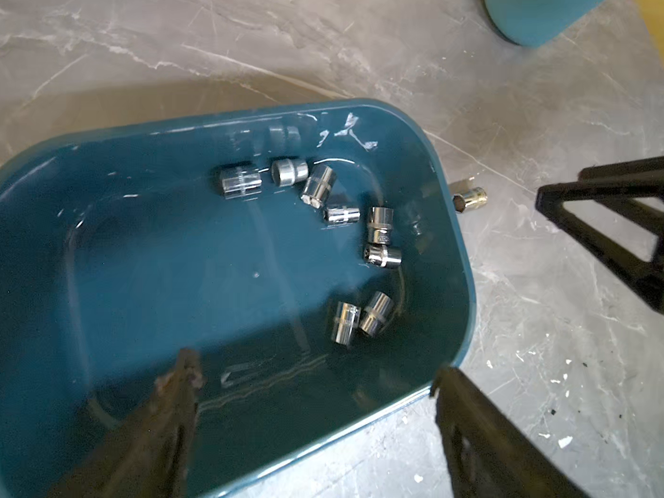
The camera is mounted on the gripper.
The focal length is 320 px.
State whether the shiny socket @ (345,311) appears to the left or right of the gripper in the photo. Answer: right
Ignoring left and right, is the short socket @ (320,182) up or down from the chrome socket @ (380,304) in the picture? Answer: up
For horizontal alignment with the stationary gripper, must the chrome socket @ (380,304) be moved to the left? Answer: yes
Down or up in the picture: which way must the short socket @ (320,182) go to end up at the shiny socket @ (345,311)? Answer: down
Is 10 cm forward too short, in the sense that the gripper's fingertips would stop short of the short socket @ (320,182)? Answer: yes
